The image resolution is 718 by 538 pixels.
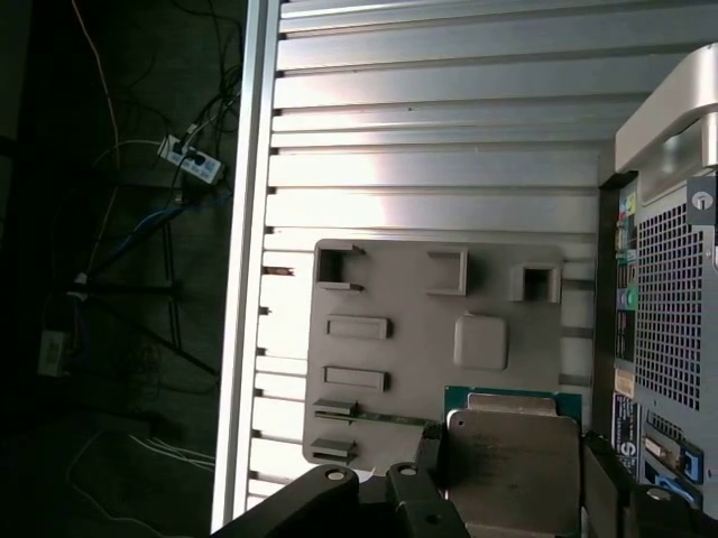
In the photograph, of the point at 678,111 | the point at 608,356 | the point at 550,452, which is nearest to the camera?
the point at 550,452

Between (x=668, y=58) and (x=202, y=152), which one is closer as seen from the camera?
(x=668, y=58)

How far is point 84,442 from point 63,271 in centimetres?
50.0

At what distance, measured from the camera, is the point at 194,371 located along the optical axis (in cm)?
118.8

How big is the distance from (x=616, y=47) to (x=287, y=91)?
293mm

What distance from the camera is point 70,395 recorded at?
50.35 inches

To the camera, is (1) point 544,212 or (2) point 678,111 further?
(1) point 544,212

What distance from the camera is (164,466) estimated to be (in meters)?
1.190

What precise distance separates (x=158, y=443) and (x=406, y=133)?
1.142 metres

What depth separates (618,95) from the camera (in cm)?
36.4

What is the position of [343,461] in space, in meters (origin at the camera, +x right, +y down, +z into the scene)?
(-0.011, 0.155, 0.373)

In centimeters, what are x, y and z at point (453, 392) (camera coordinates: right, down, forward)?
(3.9, 4.6, 17.8)

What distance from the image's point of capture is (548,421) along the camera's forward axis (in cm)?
15.2

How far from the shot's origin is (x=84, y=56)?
1.344m

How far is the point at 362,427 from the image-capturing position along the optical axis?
39.1cm

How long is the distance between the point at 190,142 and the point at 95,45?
1.665ft

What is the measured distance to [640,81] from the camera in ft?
1.181

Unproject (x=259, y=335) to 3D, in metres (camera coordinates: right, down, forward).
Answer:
(-0.094, 0.056, 0.428)

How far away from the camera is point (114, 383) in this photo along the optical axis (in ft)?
4.079

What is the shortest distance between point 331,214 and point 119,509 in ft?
4.052

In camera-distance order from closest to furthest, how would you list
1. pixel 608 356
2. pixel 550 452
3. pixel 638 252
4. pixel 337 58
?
1. pixel 550 452
2. pixel 638 252
3. pixel 608 356
4. pixel 337 58

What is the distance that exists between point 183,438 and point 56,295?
587mm

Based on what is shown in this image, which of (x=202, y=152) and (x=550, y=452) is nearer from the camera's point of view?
(x=550, y=452)
